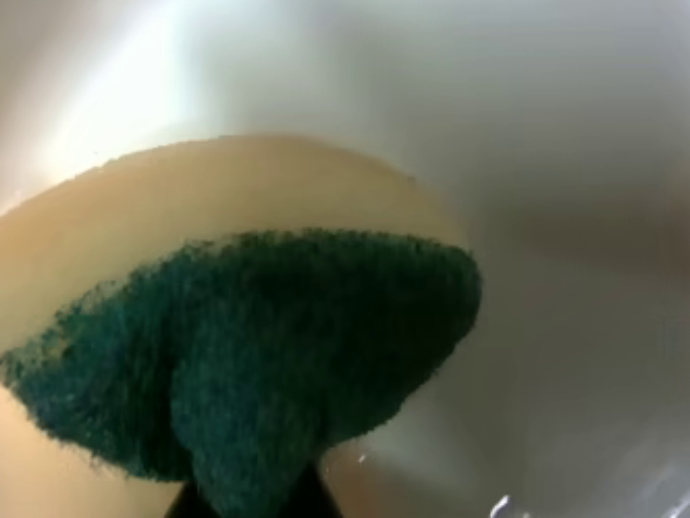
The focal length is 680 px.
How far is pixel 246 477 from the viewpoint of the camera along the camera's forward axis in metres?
0.074

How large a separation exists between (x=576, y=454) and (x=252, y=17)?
0.082 metres

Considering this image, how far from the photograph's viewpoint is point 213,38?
0.085m

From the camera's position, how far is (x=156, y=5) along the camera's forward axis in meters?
0.082

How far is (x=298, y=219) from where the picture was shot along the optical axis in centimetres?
7.5

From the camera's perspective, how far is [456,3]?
0.090 m

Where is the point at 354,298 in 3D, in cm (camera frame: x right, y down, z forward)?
(0.1, 0.4, 7.5)

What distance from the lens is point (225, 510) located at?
0.074 meters

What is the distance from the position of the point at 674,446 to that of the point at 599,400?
16mm

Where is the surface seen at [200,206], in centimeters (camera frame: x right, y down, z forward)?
(-1.7, -0.6, 7.5)

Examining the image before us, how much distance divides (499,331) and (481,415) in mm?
13

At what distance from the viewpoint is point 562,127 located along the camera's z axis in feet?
0.321

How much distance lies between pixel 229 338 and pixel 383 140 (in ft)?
0.119

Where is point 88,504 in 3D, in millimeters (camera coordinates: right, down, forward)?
(-37, 35, 93)

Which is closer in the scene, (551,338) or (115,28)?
(115,28)

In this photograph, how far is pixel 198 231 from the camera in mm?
73

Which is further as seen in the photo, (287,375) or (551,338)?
(551,338)

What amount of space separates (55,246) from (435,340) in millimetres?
46

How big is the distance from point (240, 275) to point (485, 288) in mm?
43

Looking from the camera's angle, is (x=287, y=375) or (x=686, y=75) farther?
(x=686, y=75)

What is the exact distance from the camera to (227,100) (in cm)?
8.6
